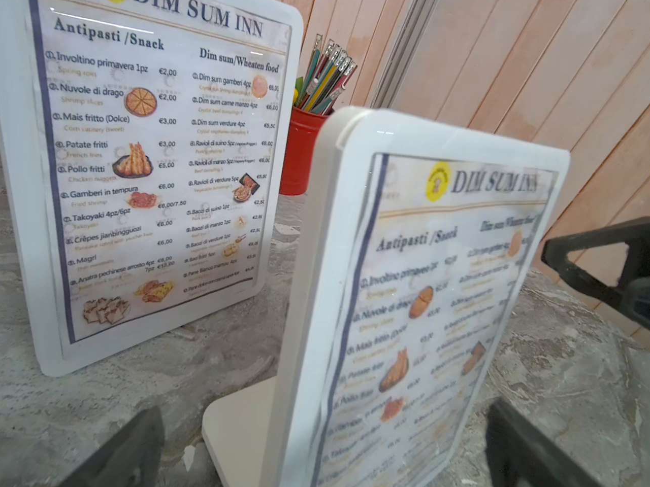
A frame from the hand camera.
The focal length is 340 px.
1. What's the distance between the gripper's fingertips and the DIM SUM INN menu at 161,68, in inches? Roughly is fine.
Roughly 7 inches.
